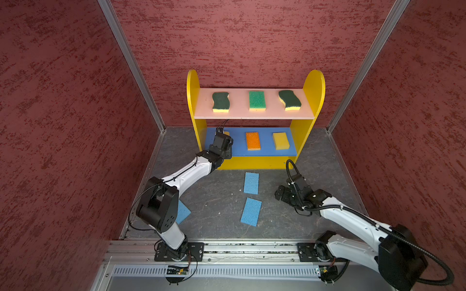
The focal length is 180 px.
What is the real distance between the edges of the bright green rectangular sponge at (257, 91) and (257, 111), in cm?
11.1
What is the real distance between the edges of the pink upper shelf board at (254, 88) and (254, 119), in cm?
16.5
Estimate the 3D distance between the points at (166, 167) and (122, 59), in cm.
59.5
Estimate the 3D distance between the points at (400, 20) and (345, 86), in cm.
34.5
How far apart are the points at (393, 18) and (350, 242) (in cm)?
91.3
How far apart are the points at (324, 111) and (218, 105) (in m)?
0.79
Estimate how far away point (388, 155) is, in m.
0.79
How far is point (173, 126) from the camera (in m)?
1.26
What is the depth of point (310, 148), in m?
1.13
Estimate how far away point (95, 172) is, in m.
0.69
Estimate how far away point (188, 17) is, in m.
0.75
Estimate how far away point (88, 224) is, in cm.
66.7
